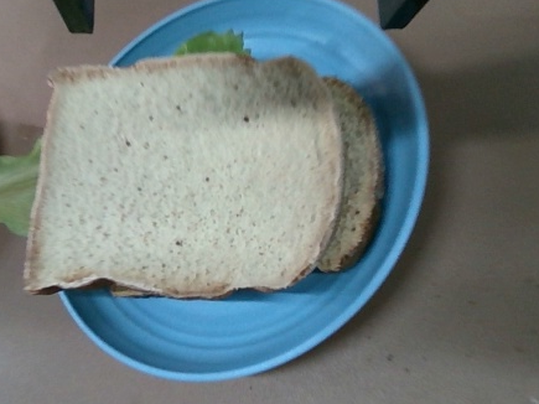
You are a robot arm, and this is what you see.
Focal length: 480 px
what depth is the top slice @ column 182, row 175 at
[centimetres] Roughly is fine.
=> about 20 cm
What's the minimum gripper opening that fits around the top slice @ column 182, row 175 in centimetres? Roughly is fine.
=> about 13 cm
